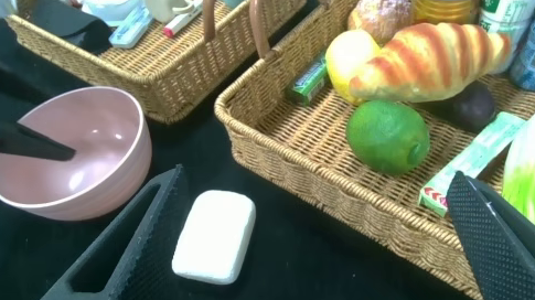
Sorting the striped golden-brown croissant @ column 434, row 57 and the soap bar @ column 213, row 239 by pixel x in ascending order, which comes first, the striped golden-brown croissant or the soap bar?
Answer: The soap bar
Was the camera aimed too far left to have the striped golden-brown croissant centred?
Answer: Yes
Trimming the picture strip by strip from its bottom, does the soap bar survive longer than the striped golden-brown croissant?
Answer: No
